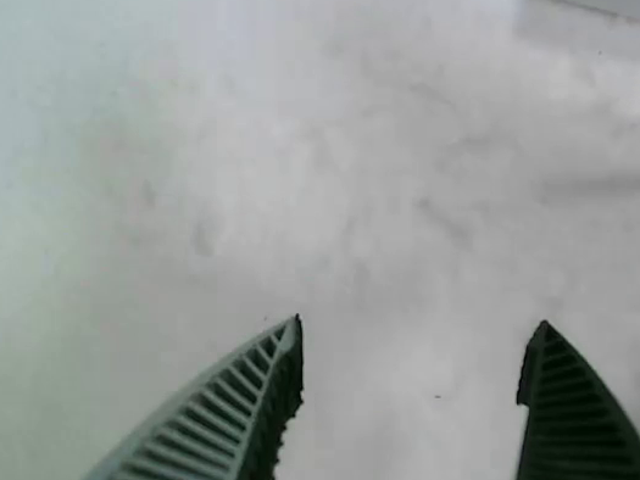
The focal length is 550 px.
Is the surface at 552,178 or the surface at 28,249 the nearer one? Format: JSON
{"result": "surface at 552,178"}

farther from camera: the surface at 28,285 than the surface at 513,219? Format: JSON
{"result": true}

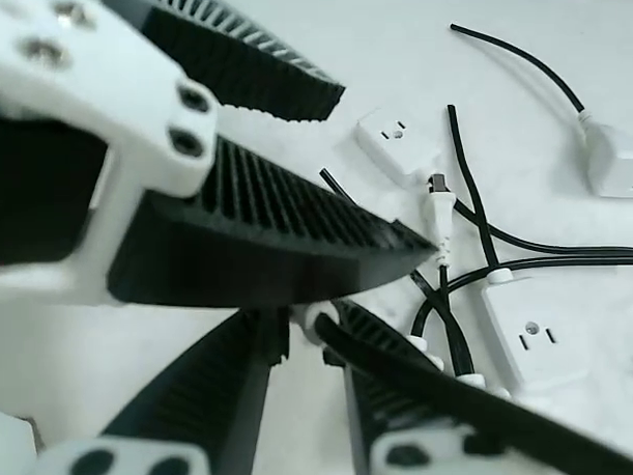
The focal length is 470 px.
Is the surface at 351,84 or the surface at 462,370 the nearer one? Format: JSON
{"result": "surface at 462,370"}

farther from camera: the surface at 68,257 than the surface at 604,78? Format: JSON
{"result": false}

